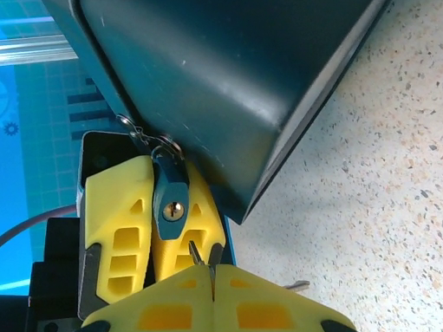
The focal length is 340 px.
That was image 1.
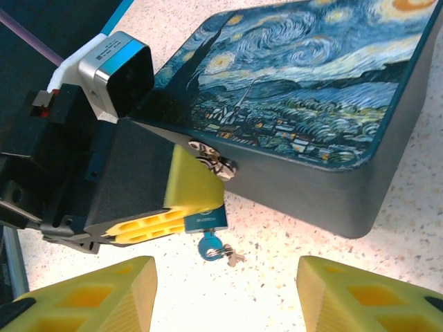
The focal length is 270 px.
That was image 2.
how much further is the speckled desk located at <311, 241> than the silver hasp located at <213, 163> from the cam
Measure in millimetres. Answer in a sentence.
Taking the silver hasp located at <213, 163> as the reference, the speckled desk located at <311, 241> is farther away by 44 millimetres.

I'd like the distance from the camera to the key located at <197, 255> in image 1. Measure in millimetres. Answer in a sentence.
Relative to the camera, the key located at <197, 255> in image 1 sits at a depth of 144 millimetres.

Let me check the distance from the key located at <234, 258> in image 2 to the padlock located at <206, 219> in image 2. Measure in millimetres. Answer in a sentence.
The vector from the key located at <234, 258> in image 2 to the padlock located at <206, 219> in image 2 has a length of 87 millimetres.

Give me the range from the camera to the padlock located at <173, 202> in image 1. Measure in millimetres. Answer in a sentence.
Seen from the camera, the padlock located at <173, 202> in image 1 lies at a depth of 126 millimetres.

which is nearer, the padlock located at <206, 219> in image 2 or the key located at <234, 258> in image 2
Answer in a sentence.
In the comparison between the padlock located at <206, 219> in image 2 and the key located at <234, 258> in image 2, the closer to the camera is the padlock.

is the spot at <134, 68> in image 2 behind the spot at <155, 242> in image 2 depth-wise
no

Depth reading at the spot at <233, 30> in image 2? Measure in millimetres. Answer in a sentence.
The z-distance from the camera to the spot at <233, 30> in image 2 is 198 millimetres.

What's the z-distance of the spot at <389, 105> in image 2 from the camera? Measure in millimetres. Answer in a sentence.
From where the picture was taken, the spot at <389, 105> in image 2 is about 107 millimetres away.

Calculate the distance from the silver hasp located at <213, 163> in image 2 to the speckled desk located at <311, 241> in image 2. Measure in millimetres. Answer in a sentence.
The distance separating the silver hasp located at <213, 163> in image 2 and the speckled desk located at <311, 241> in image 2 is roughly 100 millimetres.

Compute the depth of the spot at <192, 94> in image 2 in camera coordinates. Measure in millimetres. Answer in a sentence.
Seen from the camera, the spot at <192, 94> in image 2 lies at a depth of 173 millimetres.

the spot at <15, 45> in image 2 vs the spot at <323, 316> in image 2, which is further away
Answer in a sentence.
Comparing the spot at <15, 45> in image 2 with the spot at <323, 316> in image 2, the object at greater depth is the spot at <15, 45> in image 2.

